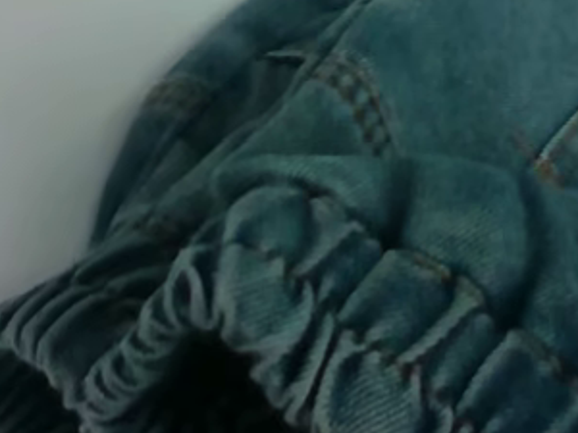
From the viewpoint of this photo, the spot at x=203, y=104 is 280 mm away.
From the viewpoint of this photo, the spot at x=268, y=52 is 291 mm away.
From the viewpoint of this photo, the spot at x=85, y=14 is 300 mm away.
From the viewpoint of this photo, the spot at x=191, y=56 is 291 mm away.
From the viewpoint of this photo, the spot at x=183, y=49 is 304 mm away.
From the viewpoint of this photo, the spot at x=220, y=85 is 284 mm away.
